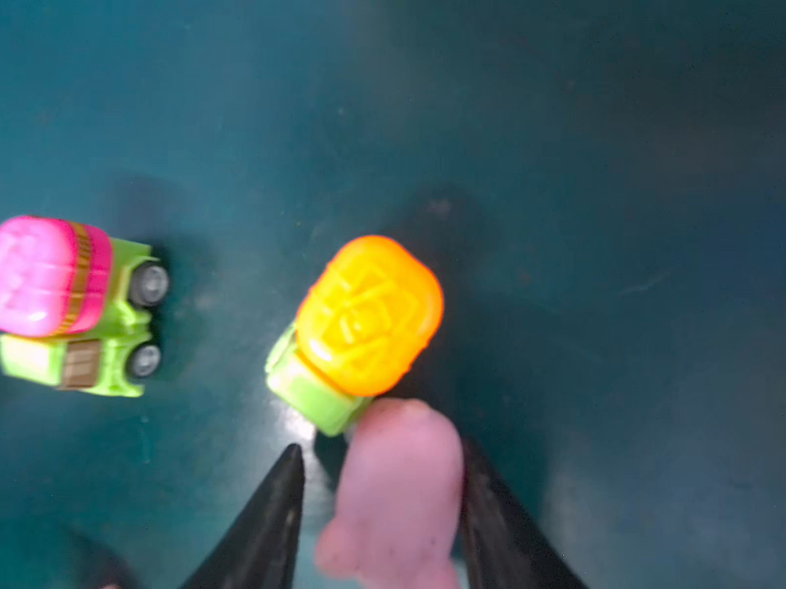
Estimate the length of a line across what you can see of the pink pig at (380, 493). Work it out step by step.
Actual size ≈ 3.1 cm
Endpoints: (337, 492), (461, 496)
Size in the image = √((461 - 337)² + (496 - 492)²) = 124 px
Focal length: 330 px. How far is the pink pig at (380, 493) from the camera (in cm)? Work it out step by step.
Distance = focal length × actual size / size in the image = 330 × 3.1 / 124 = 8.2 cm
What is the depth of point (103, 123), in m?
0.119
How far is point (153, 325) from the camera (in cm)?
11.6
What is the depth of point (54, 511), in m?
0.125
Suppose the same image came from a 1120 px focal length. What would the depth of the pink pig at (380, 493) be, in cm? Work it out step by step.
Distance = focal length × actual size / size in the image = 1120 × 3.1 / 124 = 28.0 cm
